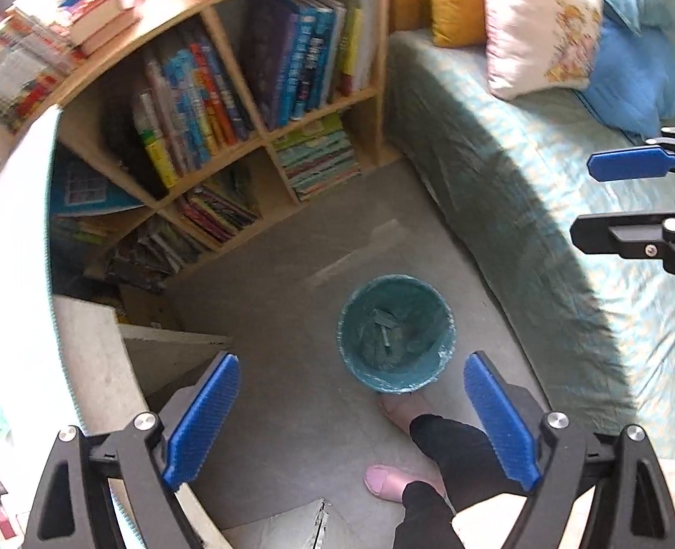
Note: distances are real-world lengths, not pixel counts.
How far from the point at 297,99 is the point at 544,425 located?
2.140 ft

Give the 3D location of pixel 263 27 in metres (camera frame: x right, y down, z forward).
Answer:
(-0.153, -0.484, 0.455)

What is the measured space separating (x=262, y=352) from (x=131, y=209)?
21.22 inches

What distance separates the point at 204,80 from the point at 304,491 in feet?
3.441

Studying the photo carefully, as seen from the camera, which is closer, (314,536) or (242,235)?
(314,536)

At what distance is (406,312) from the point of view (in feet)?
2.613

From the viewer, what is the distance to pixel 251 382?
0.857 metres

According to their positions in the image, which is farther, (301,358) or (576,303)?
(301,358)

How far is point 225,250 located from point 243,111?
514 millimetres

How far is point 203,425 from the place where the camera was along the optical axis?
0.272 feet

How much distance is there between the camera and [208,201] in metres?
0.746

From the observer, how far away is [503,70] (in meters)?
0.448

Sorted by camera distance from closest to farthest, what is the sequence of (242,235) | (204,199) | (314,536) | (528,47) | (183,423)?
1. (183,423)
2. (528,47)
3. (314,536)
4. (204,199)
5. (242,235)

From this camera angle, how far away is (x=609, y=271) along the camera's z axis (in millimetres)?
416

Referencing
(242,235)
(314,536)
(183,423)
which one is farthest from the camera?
(242,235)

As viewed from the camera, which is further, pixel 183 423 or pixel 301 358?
pixel 301 358

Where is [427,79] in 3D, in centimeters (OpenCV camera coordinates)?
(20.0, -44.6, 58.7)

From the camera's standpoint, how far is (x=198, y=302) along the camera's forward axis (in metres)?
0.925

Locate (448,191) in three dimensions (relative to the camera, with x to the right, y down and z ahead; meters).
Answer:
(0.295, -0.224, 0.772)

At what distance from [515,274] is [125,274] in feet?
3.370

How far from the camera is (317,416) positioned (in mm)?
823

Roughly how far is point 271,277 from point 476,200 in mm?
620

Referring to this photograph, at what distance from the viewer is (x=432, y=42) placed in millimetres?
552
